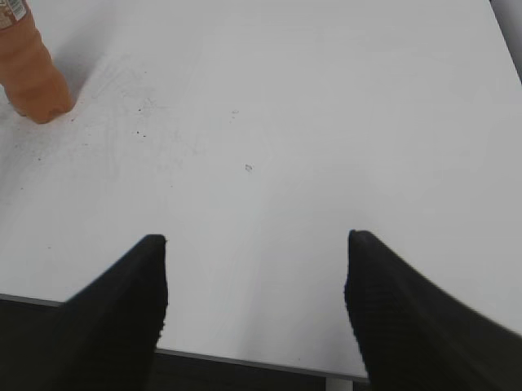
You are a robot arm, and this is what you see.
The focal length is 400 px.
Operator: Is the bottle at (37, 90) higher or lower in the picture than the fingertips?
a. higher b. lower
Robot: a. higher
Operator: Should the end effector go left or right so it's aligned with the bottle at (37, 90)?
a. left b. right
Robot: a. left
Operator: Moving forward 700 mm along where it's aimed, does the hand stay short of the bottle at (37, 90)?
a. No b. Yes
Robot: a. No
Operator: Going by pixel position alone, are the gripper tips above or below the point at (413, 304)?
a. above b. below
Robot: a. above
